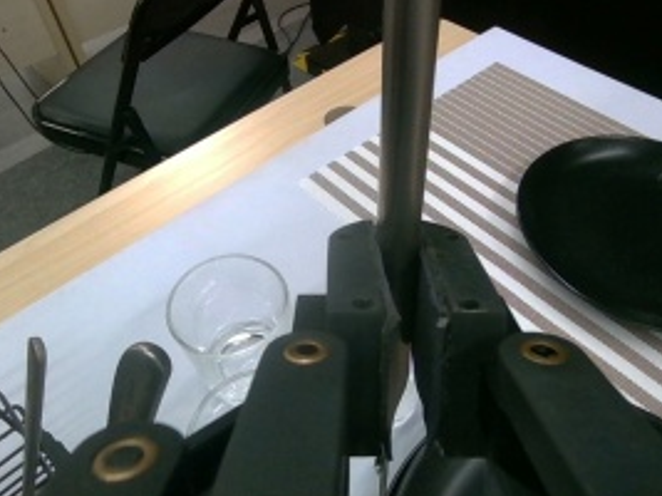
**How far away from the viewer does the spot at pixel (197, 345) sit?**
0.353 meters from the camera.

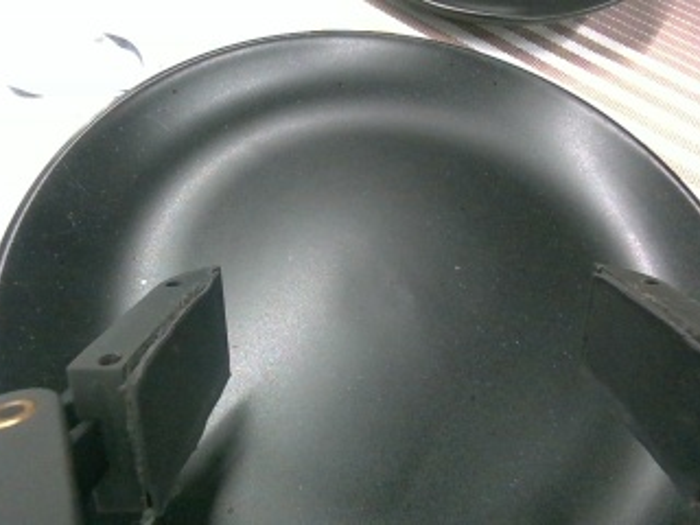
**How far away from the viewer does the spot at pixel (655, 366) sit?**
0.074 meters from the camera.

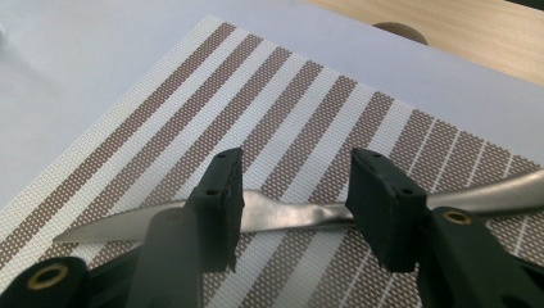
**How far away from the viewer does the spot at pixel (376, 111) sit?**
0.153 meters from the camera.

